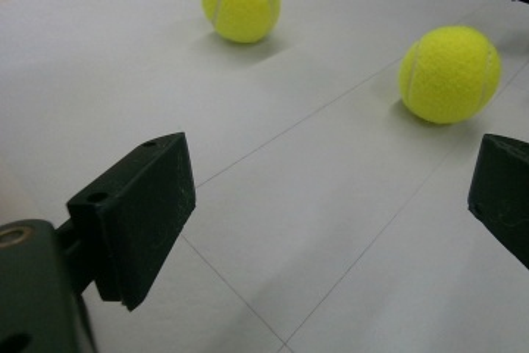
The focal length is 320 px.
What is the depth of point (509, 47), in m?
0.357
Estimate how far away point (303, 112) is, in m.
0.234
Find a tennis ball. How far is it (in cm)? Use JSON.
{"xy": [450, 66], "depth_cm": 19.8}
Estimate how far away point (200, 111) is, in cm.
22.0
